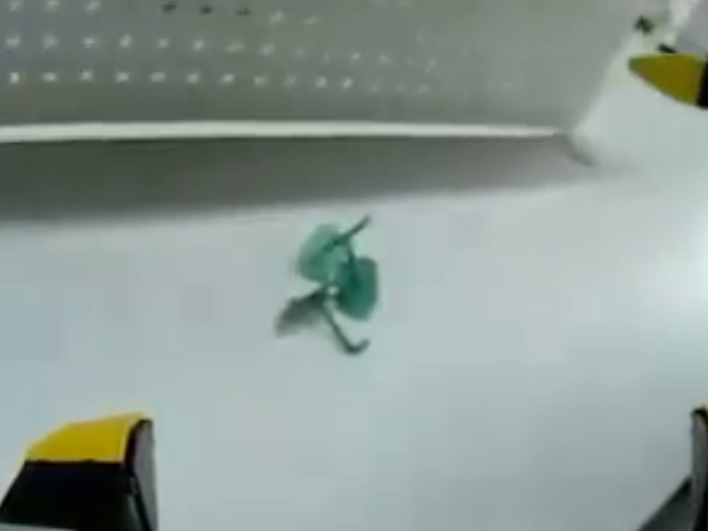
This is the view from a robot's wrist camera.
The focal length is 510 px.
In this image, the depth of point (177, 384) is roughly 9.4 in.
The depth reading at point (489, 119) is 20.0 in.
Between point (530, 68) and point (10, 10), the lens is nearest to point (10, 10).
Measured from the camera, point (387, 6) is 13.9 in away.
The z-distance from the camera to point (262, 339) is 10.8 in.
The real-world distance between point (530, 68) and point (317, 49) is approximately 9.5 in.
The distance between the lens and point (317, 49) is 14.2 in.
